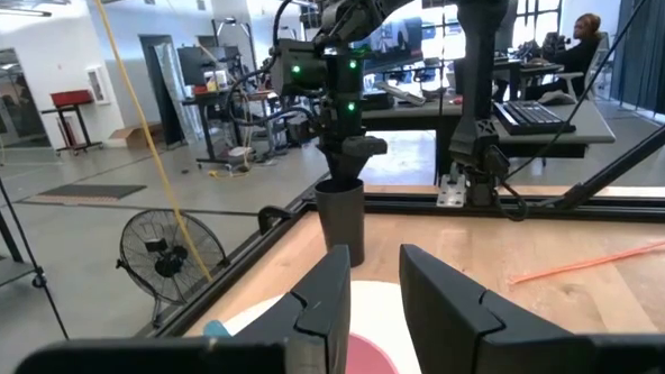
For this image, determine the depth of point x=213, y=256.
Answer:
roughly 1798 millimeters
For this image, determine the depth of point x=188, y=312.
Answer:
roughly 498 millimeters
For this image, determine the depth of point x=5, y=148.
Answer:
roughly 5900 millimeters
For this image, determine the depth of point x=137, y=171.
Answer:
roughly 5284 millimeters
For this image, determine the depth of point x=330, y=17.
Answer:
roughly 506 millimeters
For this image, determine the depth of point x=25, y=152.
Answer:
roughly 5989 millimeters
